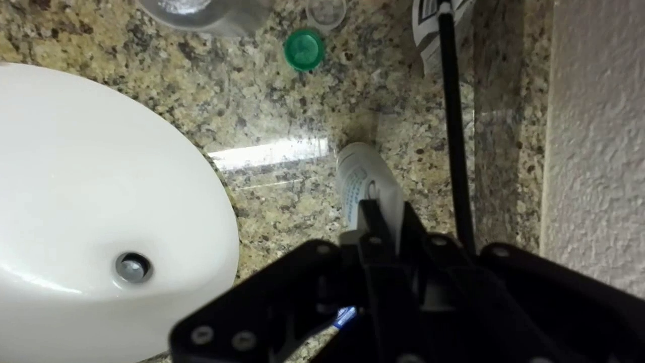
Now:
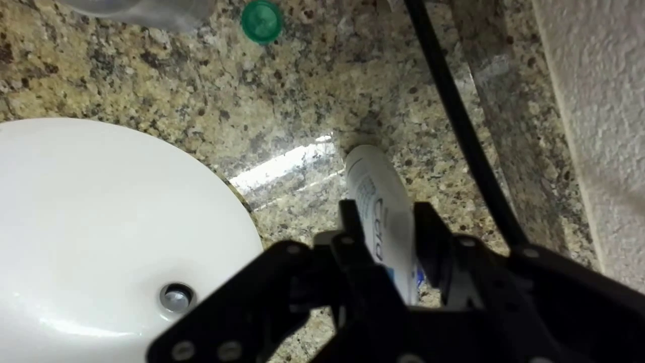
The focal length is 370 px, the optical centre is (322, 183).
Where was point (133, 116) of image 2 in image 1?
[153, 97]
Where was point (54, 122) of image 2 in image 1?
[71, 79]
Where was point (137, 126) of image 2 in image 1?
[154, 107]
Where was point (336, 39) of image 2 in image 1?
[366, 86]
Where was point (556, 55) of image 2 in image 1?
[553, 171]
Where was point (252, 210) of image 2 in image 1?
[239, 216]
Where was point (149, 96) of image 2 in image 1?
[175, 83]
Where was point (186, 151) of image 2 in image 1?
[194, 143]
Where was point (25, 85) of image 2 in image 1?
[54, 36]
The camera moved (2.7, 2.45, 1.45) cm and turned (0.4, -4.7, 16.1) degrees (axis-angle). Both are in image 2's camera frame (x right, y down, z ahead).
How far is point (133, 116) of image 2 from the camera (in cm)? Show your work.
In image 1: (153, 97)
Lens distortion: small
Corrected for the turn = (153, 97) rotated by (-0.4, 4.7, -16.1) degrees = (172, 147)
Disparity in x = 172 − 133 = 39 px
Pixels from centre = 172 − 322 = -150 px
Depth = (focal length × move right − pixels from centre × move ahead) / disparity = (370 × 2.7 − (-150) × 1.45) / 39 = (999 − (-217.5)) / 39 = 1216.5 / 39 = 31.2 cm
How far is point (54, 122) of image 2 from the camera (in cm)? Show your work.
In image 1: (71, 79)
Lens distortion: small
Corrected for the turn = (71, 79) rotated by (-0.4, 4.7, -16.1) degrees = (96, 153)
Disparity in x = 96 − 54 = 42 px
Pixels from centre = 96 − 322 = -226 px
Depth = (focal length × move right − pixels from centre × move ahead) / disparity = (370 × 2.7 − (-226) × 1.45) / 42 = (999 − (-327.7)) / 42 = 1326.7 / 42 = 31.6 cm
